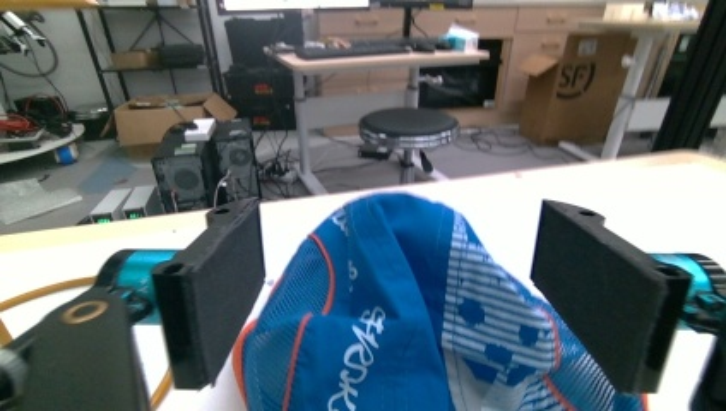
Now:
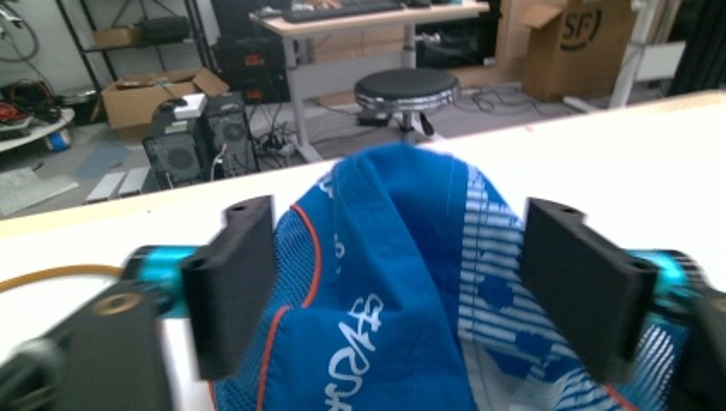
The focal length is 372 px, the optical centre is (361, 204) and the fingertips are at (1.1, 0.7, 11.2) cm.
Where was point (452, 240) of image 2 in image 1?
[439, 270]
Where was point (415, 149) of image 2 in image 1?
[414, 198]
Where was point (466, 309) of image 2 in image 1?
[448, 324]
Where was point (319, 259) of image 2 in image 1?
[333, 279]
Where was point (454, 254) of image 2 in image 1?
[441, 281]
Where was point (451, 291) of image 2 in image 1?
[437, 310]
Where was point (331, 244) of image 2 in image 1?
[344, 267]
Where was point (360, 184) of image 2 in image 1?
[371, 223]
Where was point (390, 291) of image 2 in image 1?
[391, 305]
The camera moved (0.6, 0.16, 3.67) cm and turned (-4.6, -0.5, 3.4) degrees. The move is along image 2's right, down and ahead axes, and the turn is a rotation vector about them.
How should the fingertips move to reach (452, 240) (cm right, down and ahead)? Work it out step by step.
Match in image 1: (439, 270)
Lens distortion: small
With the camera's turn undone = (439, 270) rotated by (4.6, 0.5, -3.4) degrees = (444, 235)
Shift in x = 444 - 452 = -8 px, too small to triangulate
Depth by eye ≈ 11.8 cm
Right of the camera = (x - centre x) · depth / focal length = (452 - 361) · 11.8 / 372 = 2.9 cm
Down from the camera = (y - centre y) · depth / focal length = (240 - 204) · 11.8 / 372 = 1.1 cm
From the fingertips = (right, down, depth) - fingertips = (2.9, 1.1, 11.8) - (1.1, 0.7, 11.2) = (1.8, 0.4, 0.6) cm
Between the fingers? yes
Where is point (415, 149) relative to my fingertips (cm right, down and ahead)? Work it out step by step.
Match in image 1: (414, 198)
Lens distortion: small
With the camera's turn undone = (414, 198) rotated by (4.6, 0.5, -3.4) degrees = (416, 165)
Shift in y = 165 - 149 = 16 px
Pixels from centre = 165 - 204 = -39 px
Depth = (focal length · move down - pixels from centre · move ahead) / shift = (372 · 0.16 - (-39) · 3.67) / 16 = (59.52 - (-143.13)) / 16 = 202.65 / 16 = 12.7 cm
Right of the camera = (x - centre x) · depth / focal length = (415 - 361) · 12.7 / 372 = 1.8 cm
Down from the camera = (y - centre y) · depth / focal length = (149 - 204) · 12.7 / 372 = -1.9 cm
From the fingertips = (right, down, depth) - fingertips = (1.8, -1.9, 12.7) - (1.1, 0.7, 11.2) = (0.7, -2.6, 1.5) cm
Between the fingers? no
